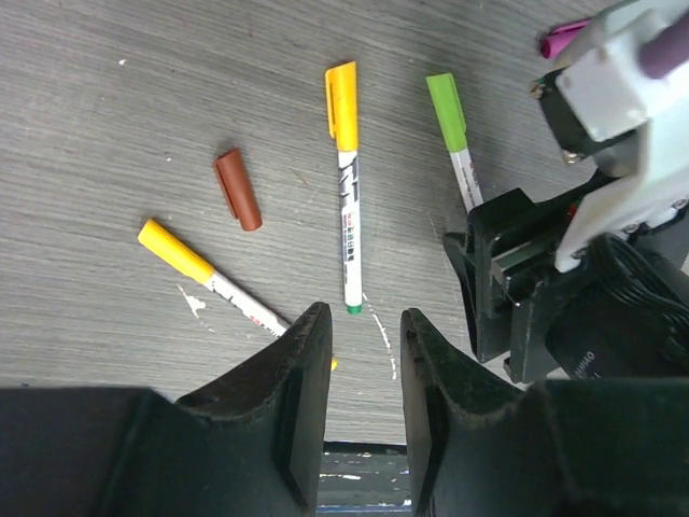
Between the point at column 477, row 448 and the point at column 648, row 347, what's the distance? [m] Roughly 0.125 meters in a straight line.
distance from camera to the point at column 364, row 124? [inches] 9.5 inches or so.
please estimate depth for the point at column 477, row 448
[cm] I'd say 4.6 centimeters.
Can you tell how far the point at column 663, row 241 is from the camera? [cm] Somewhere near 16.0 centimeters.
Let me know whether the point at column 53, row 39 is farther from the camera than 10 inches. nope
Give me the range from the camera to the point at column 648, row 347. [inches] Estimated at 5.5 inches.
